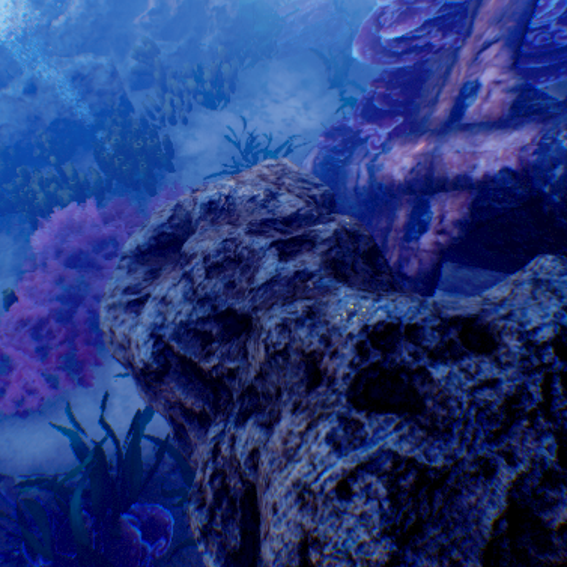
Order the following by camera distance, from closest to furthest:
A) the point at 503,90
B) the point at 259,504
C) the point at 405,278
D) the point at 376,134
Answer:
the point at 259,504 → the point at 503,90 → the point at 405,278 → the point at 376,134

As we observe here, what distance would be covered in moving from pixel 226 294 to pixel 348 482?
47.8 inches

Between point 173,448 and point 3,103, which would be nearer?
point 173,448

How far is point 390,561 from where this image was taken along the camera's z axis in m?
1.46

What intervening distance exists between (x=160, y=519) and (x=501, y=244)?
3210 mm

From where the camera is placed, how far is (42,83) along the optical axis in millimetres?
8208

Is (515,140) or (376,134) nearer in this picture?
(515,140)

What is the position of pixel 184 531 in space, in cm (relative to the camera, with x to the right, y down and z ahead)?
(-84, 196, 418)

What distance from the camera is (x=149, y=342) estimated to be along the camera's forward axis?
2.62 metres

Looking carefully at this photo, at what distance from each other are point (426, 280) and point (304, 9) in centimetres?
738

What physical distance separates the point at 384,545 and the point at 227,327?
1243mm

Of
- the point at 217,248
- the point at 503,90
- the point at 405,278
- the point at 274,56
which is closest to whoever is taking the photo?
the point at 217,248

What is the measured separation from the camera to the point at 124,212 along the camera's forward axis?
6957 mm

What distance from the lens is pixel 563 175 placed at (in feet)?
8.46

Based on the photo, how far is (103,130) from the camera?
327 inches

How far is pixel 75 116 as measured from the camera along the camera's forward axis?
27.7 ft

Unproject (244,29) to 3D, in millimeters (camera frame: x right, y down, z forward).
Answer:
(-785, -5120, 8968)

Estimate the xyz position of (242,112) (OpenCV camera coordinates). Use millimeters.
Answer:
(-789, -3292, 8751)

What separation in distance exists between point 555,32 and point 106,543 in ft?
19.0

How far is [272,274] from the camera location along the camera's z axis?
245 centimetres

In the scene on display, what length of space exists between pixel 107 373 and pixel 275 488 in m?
4.51

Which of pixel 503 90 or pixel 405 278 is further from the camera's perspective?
pixel 405 278

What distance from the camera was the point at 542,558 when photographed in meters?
1.52
